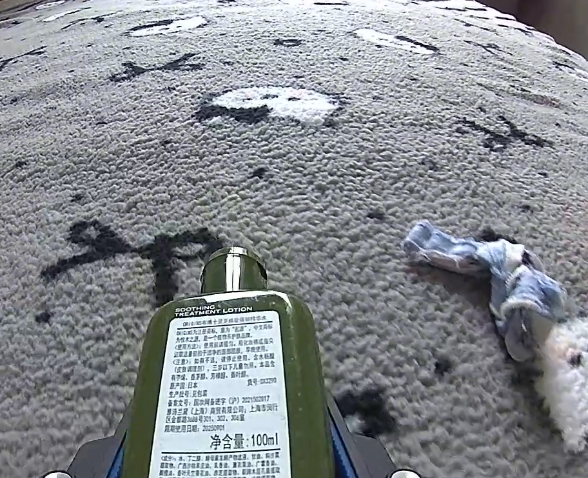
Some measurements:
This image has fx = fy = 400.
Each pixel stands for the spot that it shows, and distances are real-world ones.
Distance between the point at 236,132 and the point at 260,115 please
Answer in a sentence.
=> It comes to 0.9 inches.
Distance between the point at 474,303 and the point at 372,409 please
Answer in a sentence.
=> It comes to 2.7 inches.
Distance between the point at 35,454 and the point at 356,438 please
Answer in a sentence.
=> It comes to 4.0 inches.
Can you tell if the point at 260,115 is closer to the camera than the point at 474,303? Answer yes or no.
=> No
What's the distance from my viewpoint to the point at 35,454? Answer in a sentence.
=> It's 3.7 inches away.
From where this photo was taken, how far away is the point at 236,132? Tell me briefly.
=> 9.2 inches.
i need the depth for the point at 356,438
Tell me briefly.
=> Around 3.4 inches.
